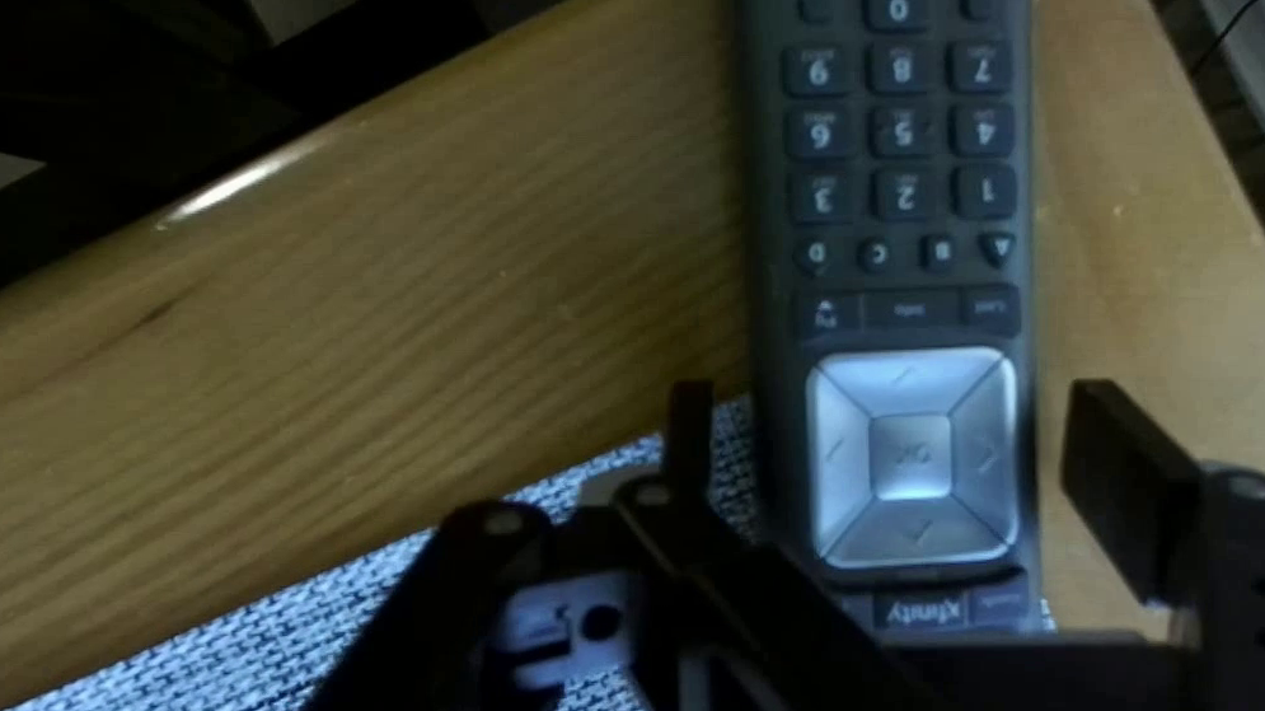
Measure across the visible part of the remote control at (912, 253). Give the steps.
Physical size ≈ 4.6 cm
Edge pixels: (751, 258), (1033, 250)
Apparent size = sqrt((1033 - 751)^2 + (258 - 250)^2) = 282 px
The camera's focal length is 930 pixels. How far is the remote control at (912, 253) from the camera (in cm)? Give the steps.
Depth = focal length * physical size / apparent size = 930 * 4.6 / 282 = 15.2 cm
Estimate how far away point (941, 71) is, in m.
0.15
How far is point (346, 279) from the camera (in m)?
0.16
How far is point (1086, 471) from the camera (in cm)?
15.2
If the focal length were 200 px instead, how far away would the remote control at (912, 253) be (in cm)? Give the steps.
Depth = focal length * physical size / apparent size = 200 * 4.6 / 282 = 3.3 cm
